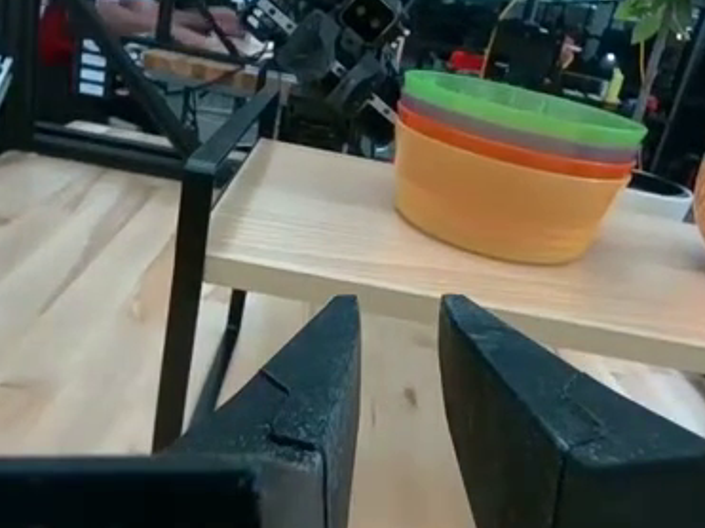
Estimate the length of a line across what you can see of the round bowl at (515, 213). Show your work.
Physical span ≈ 9.5 cm
Edges: (396, 177), (599, 227)
Span in pixels = √((599 − 396)² + (227 − 177)²) = 209 px
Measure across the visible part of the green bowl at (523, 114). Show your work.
Physical span ≈ 10.4 cm
Edges: (407, 81), (641, 139)
Span in pixels = √((641 − 407)² + (139 − 81)²) = 241 px
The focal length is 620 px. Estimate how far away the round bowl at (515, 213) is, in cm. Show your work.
Distance = focal length × physical span / span in pixels = 620 × 9.5 / 209 = 28.2 cm
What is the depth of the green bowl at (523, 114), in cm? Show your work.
Distance = focal length × physical span / span in pixels = 620 × 10.4 / 241 = 26.8 cm
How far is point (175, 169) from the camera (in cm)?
75.0
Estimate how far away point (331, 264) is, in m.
0.24
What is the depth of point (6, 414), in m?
0.33
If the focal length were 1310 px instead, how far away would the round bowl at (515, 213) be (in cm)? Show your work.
Distance = focal length × physical span / span in pixels = 1310 × 9.5 / 209 = 59.5 cm
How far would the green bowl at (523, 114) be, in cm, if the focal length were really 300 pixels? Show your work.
Distance = focal length × physical span / span in pixels = 300 × 10.4 / 241 = 12.9 cm
